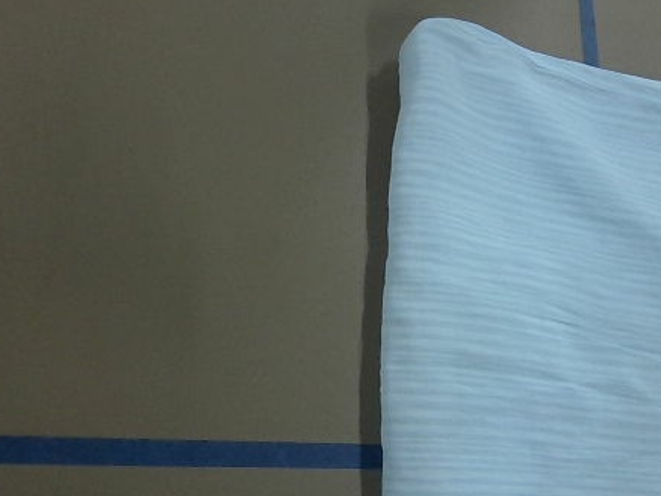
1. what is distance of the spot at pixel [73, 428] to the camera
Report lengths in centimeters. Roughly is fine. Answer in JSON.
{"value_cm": 27}
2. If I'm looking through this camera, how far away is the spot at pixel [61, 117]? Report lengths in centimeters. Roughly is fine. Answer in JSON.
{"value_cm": 30}
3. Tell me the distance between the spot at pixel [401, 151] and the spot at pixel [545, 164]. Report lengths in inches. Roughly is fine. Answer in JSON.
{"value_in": 3}
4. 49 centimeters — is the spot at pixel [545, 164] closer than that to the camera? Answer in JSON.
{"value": true}
